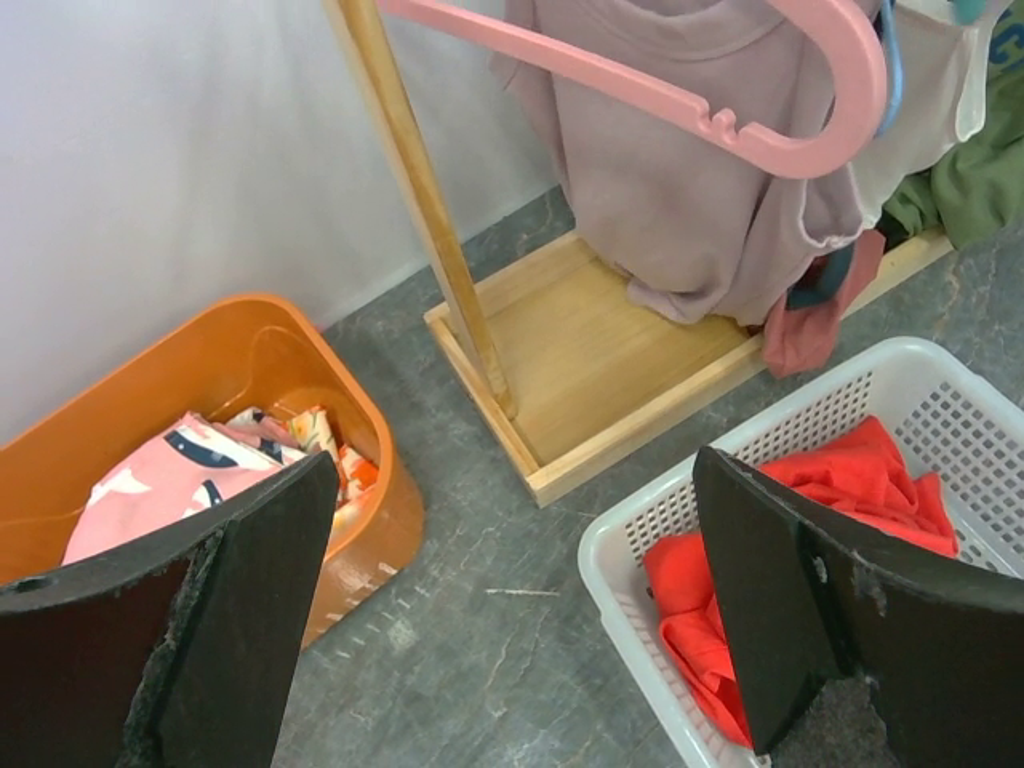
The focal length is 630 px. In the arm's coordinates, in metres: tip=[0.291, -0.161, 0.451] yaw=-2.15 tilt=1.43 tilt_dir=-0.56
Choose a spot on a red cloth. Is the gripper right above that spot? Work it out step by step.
Red cloth: at (858, 476)
Where the gripper would land: (607, 680)
Offset right in the picture ≈ 0.209 m
Offset up in the picture ≈ 0.132 m
Picture right, in the arm's axes = (cos(yaw), sin(yaw)) = (cos(-2.15), sin(-2.15)) = (-0.547, -0.837)
Picture up, in the arm's axes = (-sin(yaw), cos(yaw)) = (0.837, -0.547)
Move = offset right · picture right + offset up · picture up = 0.209 · (-0.547, -0.837) + 0.132 · (0.837, -0.547) = (-0.004, -0.247) m
Target = tip + move = (0.291, -0.161) + (-0.004, -0.247) = (0.287, -0.408) m
Distance to move = √((-0.004)² + (-0.247)²) = 0.247 m
Lined up (within 0.02 m)? 0.247 ≥ 0.02, so no
